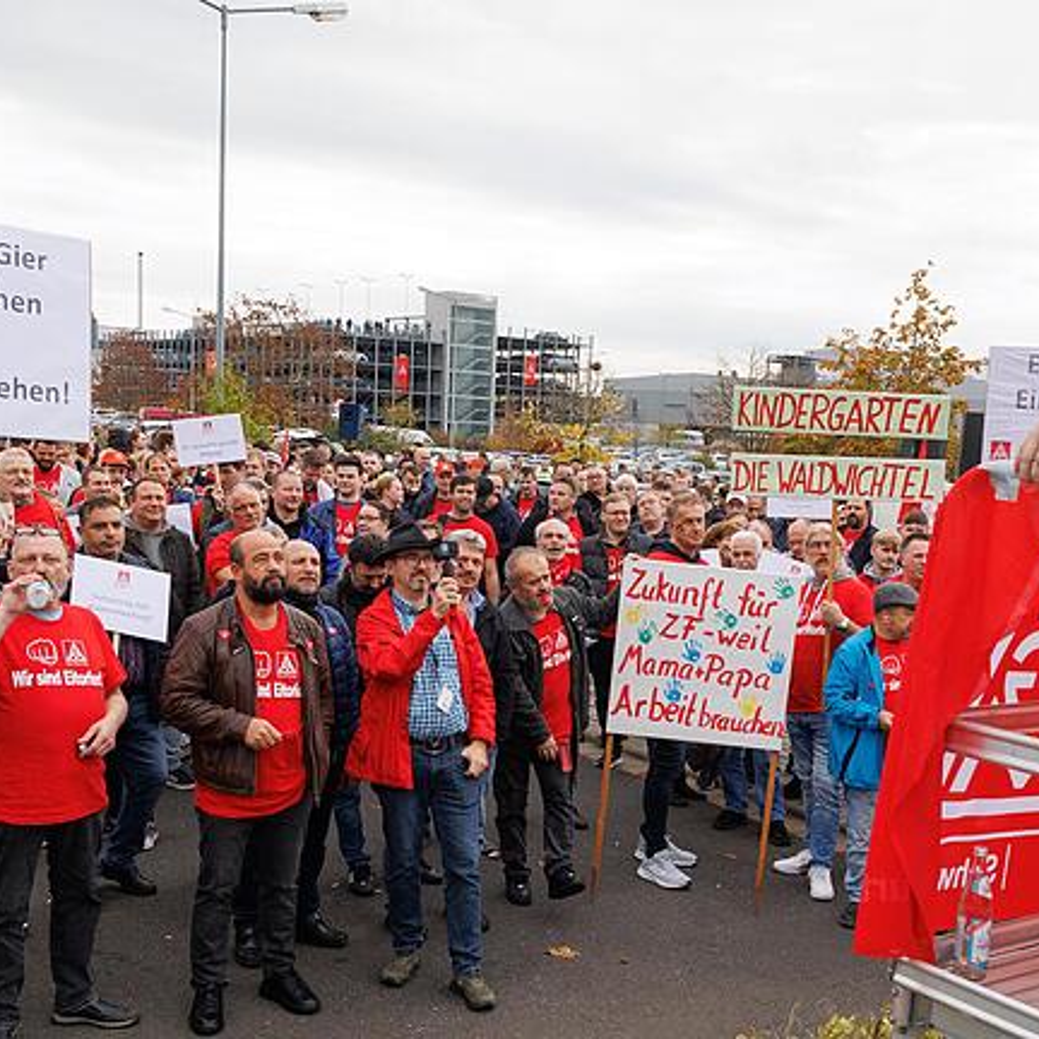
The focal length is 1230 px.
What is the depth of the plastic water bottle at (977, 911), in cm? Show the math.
Endpoints: (978, 847), (971, 973)
True span ≈ 25.4 cm
Apparent span = √((978 - 971)² + (973 - 847)²) = 126 px
Distance from the camera = focal length × true span / apparent span = 1230 × 25.4 / 126 = 248.0 cm
